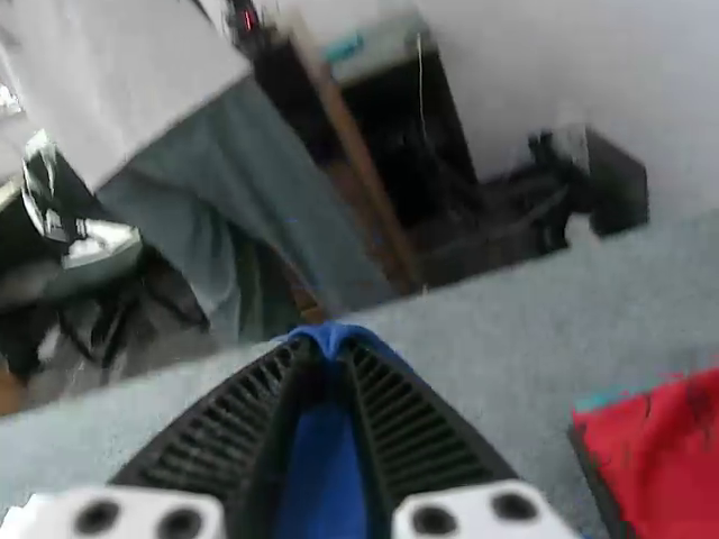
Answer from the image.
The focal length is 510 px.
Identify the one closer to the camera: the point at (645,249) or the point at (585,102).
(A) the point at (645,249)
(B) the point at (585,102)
A
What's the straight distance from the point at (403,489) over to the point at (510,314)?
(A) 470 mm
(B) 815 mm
A
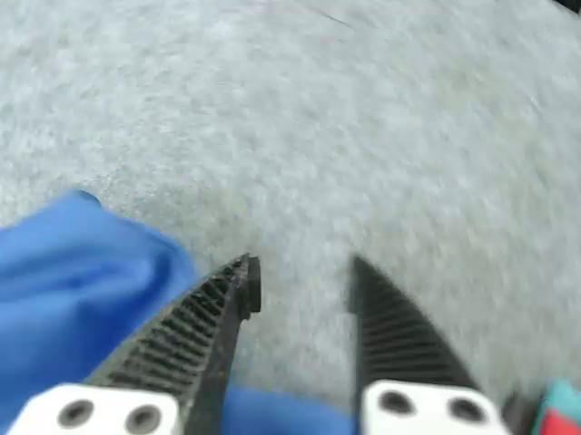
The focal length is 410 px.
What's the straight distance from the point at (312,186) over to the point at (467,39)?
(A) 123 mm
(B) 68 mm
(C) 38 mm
A
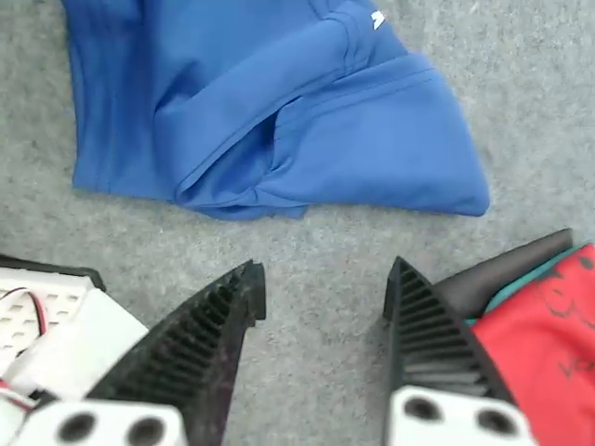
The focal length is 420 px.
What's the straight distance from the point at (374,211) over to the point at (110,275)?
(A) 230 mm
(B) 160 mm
B
